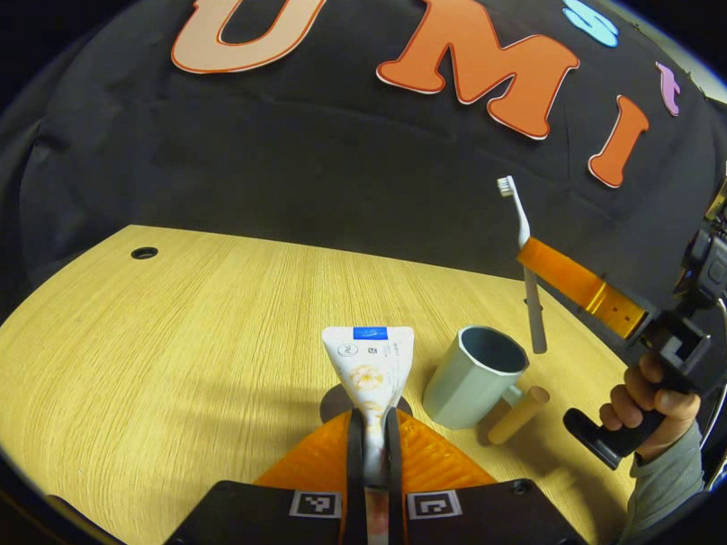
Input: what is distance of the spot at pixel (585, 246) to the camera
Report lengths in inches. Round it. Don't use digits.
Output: twenty-five inches
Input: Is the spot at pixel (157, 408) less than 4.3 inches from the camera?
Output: no
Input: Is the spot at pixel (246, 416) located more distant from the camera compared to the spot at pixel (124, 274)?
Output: no
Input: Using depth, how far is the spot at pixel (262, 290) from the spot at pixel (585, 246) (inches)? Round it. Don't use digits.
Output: thirty-two inches
